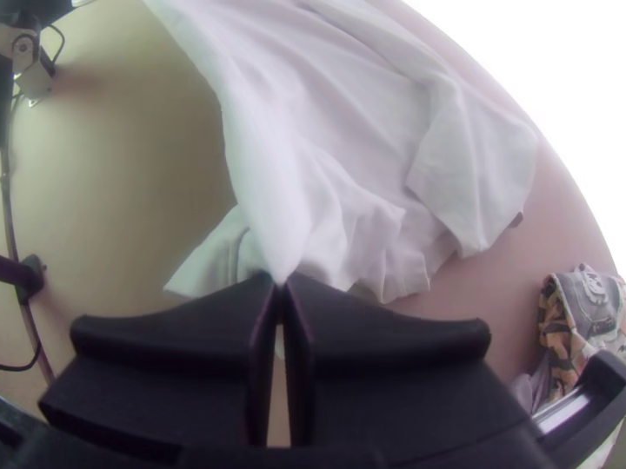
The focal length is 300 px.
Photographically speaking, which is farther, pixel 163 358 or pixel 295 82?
pixel 295 82

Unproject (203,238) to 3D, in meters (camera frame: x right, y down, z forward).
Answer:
(-0.103, 0.005, 0.271)

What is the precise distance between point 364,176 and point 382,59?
0.587 feet

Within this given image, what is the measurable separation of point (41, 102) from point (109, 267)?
1.092 ft

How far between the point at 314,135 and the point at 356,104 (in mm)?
68

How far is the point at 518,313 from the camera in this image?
0.28 m

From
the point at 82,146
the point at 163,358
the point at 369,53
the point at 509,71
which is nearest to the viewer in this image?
the point at 163,358

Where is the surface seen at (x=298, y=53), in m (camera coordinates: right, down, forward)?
(-0.014, -0.223, 0.322)

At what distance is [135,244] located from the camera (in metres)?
0.26

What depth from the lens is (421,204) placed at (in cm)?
29.6

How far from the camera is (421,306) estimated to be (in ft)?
0.89

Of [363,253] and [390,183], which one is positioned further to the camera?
[390,183]

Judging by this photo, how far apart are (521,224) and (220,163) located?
14.74 inches

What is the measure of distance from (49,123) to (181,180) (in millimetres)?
262

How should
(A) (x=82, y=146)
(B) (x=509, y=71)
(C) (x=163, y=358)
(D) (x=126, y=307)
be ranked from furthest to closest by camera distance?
(B) (x=509, y=71)
(A) (x=82, y=146)
(D) (x=126, y=307)
(C) (x=163, y=358)

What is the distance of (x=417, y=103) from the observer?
1.115ft

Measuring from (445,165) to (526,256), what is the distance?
0.17m

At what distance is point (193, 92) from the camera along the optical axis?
0.32 metres

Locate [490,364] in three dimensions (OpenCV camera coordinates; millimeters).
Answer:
(198, 148, 265)

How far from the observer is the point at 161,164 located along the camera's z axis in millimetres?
287

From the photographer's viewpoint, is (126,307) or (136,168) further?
(136,168)

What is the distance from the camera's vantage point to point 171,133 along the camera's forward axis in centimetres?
30.0

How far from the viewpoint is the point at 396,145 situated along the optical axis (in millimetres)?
315
